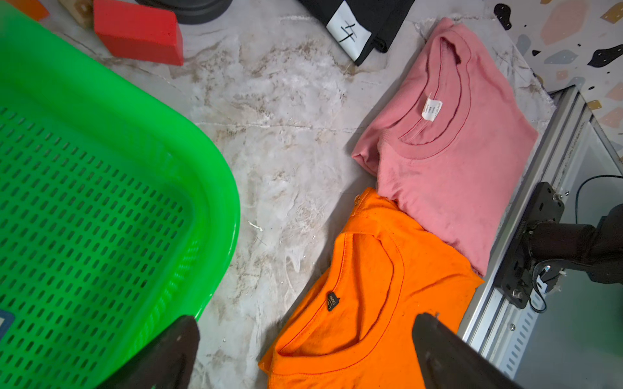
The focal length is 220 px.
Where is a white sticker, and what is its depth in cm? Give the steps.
Location: (349, 33)
Edges: (336, 40), (358, 23)
Apparent size = sqrt((358 - 336)**2 + (40 - 23)**2) = 28 px
Actual size ~ 3.2 cm
Distance from the camera = focal length * actual size / apparent size = 220 * 3.2 / 28 = 25.1 cm
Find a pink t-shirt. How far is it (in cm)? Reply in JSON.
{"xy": [446, 165], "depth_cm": 28.8}
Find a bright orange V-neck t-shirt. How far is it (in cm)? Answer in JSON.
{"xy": [397, 274], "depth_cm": 25.9}
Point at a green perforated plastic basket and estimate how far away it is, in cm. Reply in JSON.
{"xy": [120, 204], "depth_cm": 19.2}
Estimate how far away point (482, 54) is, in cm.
31.5
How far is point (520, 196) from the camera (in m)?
0.362
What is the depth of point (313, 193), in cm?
25.1
